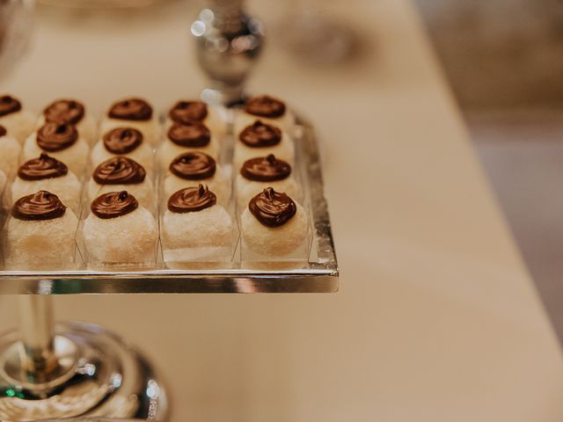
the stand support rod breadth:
0.6 in
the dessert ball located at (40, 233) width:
1.3 in
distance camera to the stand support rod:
22.4 in
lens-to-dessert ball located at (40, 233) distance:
19.2 in
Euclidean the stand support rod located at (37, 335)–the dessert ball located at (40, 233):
3.8 in
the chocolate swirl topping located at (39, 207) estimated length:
0.9 in
